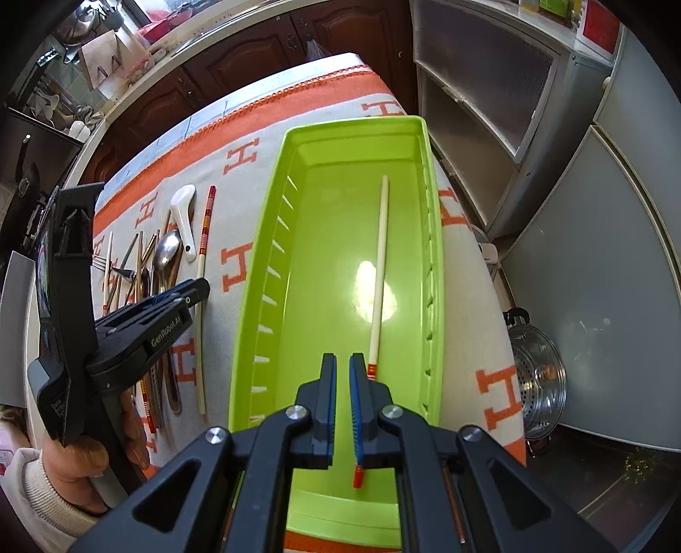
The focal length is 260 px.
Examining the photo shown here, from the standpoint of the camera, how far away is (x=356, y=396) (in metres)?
0.088

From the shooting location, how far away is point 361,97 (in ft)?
0.827

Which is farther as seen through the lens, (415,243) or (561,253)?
(561,253)

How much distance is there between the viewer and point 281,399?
0.568 ft

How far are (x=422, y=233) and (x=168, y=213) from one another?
296mm

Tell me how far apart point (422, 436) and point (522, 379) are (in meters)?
0.605

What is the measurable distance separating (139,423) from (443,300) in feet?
0.680

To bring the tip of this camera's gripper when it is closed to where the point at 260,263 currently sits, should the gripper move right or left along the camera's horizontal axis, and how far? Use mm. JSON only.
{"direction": "left", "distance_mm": 54}

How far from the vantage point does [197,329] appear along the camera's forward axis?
0.682 ft

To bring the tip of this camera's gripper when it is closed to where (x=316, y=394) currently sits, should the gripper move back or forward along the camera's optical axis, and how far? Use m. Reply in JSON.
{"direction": "back", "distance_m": 0.041}

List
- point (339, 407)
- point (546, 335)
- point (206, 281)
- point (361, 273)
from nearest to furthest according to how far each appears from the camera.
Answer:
point (339, 407), point (361, 273), point (206, 281), point (546, 335)

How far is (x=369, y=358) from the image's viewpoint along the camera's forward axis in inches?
6.55

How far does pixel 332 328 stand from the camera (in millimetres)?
180

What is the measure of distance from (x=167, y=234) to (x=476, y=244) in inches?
12.37

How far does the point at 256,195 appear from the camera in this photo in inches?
9.30

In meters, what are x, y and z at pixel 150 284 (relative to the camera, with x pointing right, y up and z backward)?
(-0.212, 0.009, -0.232)

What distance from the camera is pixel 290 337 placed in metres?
0.185

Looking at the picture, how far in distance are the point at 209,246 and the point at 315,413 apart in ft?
0.704

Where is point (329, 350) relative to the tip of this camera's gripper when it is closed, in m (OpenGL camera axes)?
(-0.010, -0.003, -0.047)

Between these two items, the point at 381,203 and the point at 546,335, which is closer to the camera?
the point at 381,203

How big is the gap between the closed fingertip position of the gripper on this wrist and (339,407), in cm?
5.5

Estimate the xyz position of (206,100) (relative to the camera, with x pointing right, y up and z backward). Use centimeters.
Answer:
(-45.8, 65.3, -61.0)

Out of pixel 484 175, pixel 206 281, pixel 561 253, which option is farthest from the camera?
pixel 484 175

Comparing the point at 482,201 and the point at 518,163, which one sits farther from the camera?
the point at 482,201

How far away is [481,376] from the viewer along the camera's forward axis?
149mm

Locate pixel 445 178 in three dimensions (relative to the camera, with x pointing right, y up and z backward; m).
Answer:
(0.091, 0.101, -0.199)

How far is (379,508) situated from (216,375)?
16.4cm
